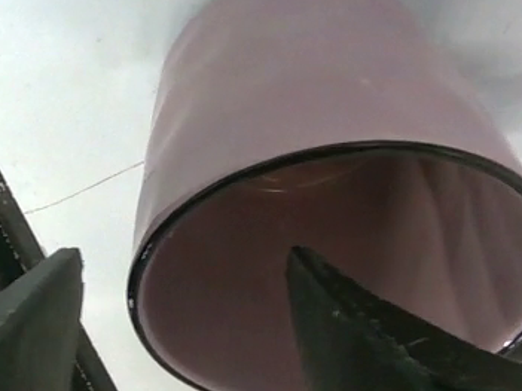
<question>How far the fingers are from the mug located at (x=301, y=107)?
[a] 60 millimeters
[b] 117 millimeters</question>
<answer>[a] 60 millimeters</answer>
